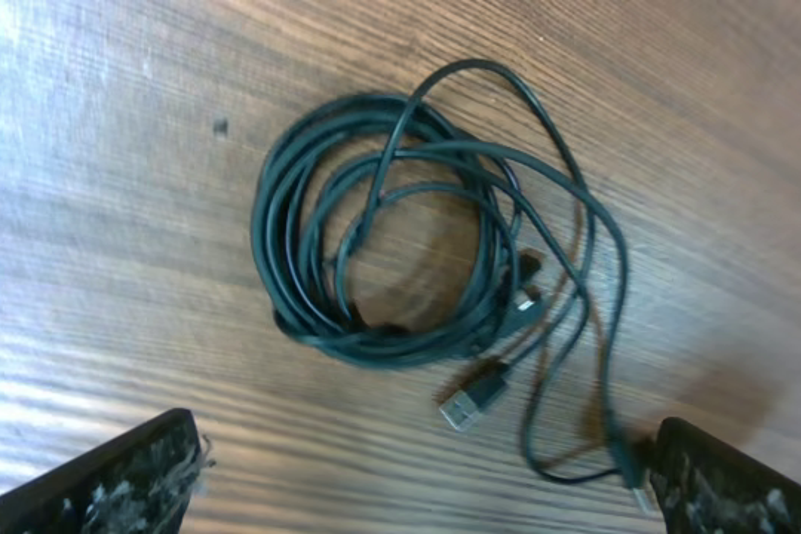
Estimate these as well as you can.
What distance is the small plug near x=482, y=387 from the camera at?
207 millimetres.
How far to the side of the end effector does the small plug near x=482, y=387 lie?
Right: 22 millimetres.
